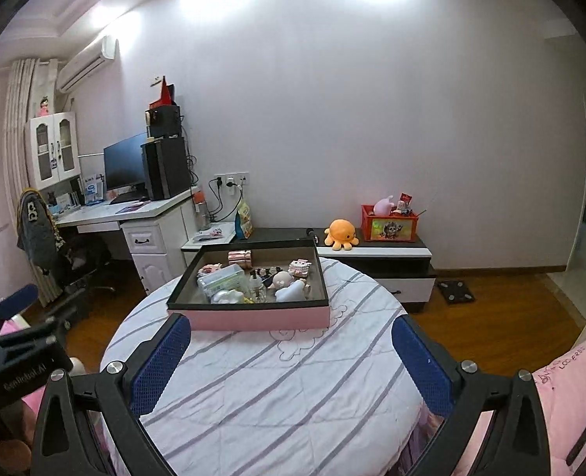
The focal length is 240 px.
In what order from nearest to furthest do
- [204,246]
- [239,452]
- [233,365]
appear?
[239,452], [233,365], [204,246]

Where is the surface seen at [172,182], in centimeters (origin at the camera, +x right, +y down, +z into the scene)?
(-73.5, -34.6, 132.2)

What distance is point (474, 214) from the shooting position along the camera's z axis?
1418 mm

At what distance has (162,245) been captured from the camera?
1195 mm

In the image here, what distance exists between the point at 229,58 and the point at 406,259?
165.8 cm

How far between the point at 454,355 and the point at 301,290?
1160mm

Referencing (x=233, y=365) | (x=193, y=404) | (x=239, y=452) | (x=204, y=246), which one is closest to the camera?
(x=239, y=452)

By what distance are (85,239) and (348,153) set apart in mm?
2019

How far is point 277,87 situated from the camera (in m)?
1.286

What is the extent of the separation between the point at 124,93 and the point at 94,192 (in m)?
0.968

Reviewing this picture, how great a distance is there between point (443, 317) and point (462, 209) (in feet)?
2.553

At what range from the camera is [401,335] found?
0.095 metres

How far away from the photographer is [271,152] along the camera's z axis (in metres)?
1.460

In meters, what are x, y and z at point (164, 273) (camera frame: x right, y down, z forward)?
(-0.756, 0.203, 1.270)

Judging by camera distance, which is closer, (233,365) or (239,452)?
(239,452)

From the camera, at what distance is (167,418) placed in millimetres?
217

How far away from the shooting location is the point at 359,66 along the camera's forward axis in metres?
1.170

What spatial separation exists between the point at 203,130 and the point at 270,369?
1.558 meters

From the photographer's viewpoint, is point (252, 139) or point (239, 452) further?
point (252, 139)

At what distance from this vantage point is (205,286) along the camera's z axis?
16.21 inches

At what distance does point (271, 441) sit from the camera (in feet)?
0.667

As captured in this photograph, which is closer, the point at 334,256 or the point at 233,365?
the point at 233,365

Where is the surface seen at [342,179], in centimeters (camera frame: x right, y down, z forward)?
(31.4, -37.3, 147.5)
